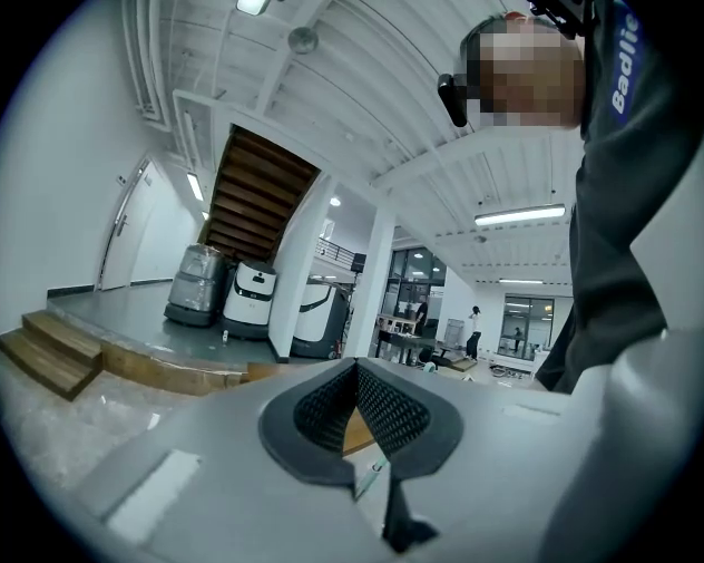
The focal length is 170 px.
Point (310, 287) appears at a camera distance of 2.169 metres.
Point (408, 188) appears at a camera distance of 2.130 metres.
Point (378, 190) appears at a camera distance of 2.049 metres.
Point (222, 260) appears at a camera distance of 1.980 metres.
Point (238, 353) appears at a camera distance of 1.517 metres.
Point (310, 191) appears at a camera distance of 2.565 metres.
